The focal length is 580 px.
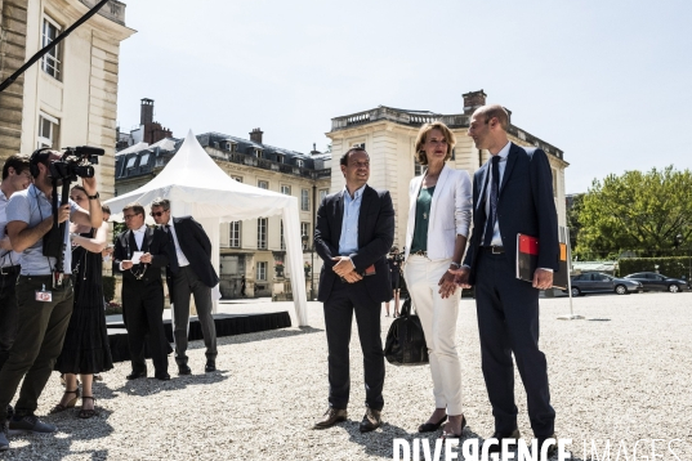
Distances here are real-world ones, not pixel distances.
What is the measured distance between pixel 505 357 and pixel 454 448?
2.02 feet

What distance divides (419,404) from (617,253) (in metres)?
49.5

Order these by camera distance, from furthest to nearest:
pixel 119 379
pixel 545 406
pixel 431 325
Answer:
pixel 119 379, pixel 431 325, pixel 545 406

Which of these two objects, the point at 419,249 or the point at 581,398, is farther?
the point at 581,398

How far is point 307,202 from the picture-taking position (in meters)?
46.3

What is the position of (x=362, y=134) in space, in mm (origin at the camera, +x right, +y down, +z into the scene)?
(995, -5713, 34631)

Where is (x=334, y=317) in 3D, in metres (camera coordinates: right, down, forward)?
(-0.08, 0.62, 4.20)

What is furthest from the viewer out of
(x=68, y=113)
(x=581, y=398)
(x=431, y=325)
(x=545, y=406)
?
(x=68, y=113)

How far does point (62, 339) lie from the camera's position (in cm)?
402

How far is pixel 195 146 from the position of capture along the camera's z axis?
41.8 ft

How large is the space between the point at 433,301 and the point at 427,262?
10.4 inches

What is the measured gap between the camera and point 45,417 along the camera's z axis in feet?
15.0

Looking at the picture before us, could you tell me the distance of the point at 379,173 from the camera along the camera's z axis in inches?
1317

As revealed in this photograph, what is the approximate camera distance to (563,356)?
24.3ft

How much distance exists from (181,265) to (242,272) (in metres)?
34.9

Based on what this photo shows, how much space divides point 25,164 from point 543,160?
3.65 m

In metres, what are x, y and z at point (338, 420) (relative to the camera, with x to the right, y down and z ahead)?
(-0.05, 1.33, 4.13)

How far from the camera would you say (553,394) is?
4.97m

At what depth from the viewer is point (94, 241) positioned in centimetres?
461

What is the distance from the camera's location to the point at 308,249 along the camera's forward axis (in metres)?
42.4

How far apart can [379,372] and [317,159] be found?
45.7 m

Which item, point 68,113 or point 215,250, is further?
point 68,113

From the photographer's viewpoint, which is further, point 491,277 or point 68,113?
point 68,113
